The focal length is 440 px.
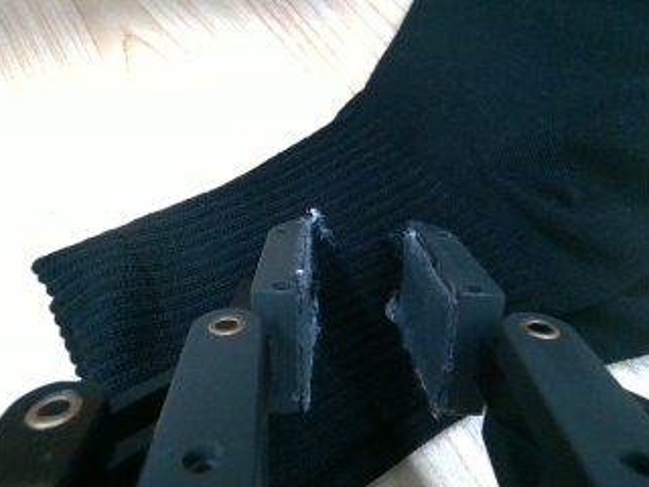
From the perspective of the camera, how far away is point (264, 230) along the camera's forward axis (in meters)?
0.109

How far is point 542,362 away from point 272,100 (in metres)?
0.118

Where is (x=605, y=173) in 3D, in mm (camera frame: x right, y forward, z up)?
(73, 115, 18)

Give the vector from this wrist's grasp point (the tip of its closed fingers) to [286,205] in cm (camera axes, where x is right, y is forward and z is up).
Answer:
(-1.8, 0.1, 1.6)

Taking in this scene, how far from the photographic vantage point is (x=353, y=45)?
15.8cm

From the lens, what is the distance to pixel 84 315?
0.316ft

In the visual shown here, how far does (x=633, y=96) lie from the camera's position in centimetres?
12.9

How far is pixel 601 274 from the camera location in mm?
100

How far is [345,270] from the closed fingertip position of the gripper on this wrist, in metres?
0.010

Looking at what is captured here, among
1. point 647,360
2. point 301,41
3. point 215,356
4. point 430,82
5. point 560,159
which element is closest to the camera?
point 215,356

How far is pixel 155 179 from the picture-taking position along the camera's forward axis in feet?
0.442

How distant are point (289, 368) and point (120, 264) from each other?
0.172ft

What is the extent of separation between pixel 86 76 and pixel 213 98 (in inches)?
1.94

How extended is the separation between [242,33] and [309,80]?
35mm

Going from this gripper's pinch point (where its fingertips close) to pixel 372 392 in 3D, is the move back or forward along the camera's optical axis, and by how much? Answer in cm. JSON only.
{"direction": "back", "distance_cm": 2.1}

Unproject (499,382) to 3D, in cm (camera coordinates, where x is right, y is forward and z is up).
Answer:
(2.7, 6.8, -2.1)

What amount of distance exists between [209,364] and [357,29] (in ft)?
0.465

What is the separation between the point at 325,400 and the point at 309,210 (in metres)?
0.046

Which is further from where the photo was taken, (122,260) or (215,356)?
(122,260)

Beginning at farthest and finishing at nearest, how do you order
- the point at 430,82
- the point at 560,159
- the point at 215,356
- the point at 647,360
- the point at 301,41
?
the point at 301,41
the point at 430,82
the point at 560,159
the point at 647,360
the point at 215,356

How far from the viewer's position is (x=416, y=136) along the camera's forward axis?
0.132 meters

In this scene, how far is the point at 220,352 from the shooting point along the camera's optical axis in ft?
0.208

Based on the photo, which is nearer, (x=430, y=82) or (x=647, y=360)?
(x=647, y=360)

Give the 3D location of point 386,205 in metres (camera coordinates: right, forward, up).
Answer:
(0.016, 0.114, 0.010)

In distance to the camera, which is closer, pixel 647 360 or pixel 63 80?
pixel 647 360

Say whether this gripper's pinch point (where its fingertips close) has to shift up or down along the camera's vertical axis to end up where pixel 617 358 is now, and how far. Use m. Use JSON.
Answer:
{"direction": "down", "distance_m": 0.018}

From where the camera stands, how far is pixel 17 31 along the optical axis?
167 mm
